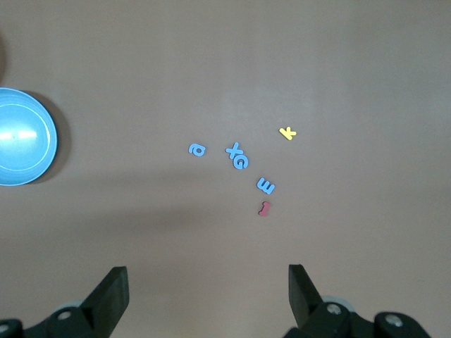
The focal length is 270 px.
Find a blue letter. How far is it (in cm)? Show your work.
Location: (263, 186)
Endpoints: (258, 181), (272, 190)
Size in pixels = √((272 − 258)² + (190 − 181)²) = 17 px
Real size ≈ 3.8 cm
Depth = focal length × real size ÷ size in pixels = 270 × 3.8 ÷ 17 = 60.4 cm
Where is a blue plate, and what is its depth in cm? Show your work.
Location: (29, 141)
Endpoints: (28, 95), (28, 182)
Size in pixels = 182 − 95 = 87 px
Real size ≈ 17.7 cm
Depth = focal length × real size ÷ size in pixels = 270 × 17.7 ÷ 87 = 54.9 cm
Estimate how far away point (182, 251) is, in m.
0.614
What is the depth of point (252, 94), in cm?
58.2
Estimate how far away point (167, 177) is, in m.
0.594
